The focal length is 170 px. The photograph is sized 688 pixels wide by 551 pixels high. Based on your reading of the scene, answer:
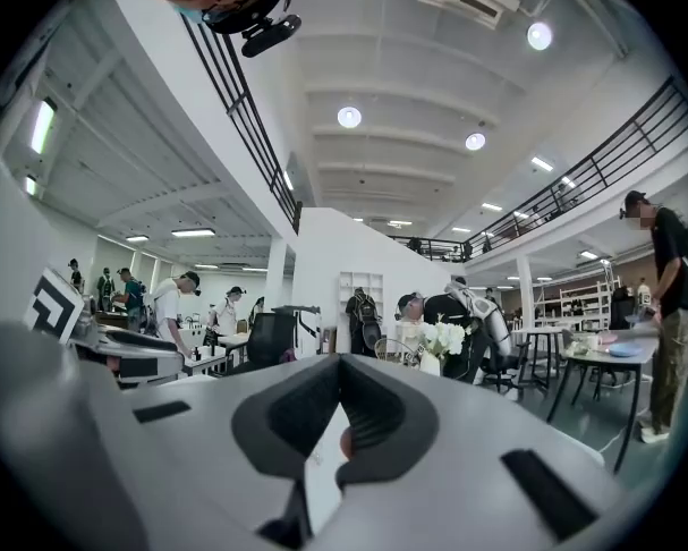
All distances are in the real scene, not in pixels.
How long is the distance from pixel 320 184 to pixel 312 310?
648.3 cm

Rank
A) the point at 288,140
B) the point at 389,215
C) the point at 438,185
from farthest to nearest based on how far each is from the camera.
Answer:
the point at 389,215
the point at 438,185
the point at 288,140

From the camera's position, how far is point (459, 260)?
6.98 m

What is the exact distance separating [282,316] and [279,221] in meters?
2.08

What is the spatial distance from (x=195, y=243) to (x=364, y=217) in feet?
27.92

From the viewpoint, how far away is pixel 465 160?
5.23 m

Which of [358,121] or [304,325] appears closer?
[304,325]

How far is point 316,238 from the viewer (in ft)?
14.87

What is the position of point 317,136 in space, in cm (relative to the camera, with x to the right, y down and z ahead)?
(-90.7, -492.4, 499.9)

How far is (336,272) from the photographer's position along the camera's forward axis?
4306mm

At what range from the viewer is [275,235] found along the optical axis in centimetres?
333.5

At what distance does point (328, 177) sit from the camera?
6.90 meters

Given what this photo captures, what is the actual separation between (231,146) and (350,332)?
11.611 feet

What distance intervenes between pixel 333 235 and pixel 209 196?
3074mm

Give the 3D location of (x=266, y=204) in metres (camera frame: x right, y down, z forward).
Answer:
(-1.287, -1.182, 2.578)

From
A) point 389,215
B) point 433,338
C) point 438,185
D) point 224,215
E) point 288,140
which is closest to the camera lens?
point 433,338

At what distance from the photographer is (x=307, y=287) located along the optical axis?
4250 millimetres

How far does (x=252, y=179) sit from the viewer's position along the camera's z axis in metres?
2.02

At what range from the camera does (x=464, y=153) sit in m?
4.94

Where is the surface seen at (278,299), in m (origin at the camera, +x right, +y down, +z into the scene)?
(-1.325, 0.498, 3.308)

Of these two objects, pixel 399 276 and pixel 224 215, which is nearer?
pixel 224 215

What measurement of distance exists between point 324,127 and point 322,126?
0.09 m

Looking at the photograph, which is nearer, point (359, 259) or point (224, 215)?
point (224, 215)
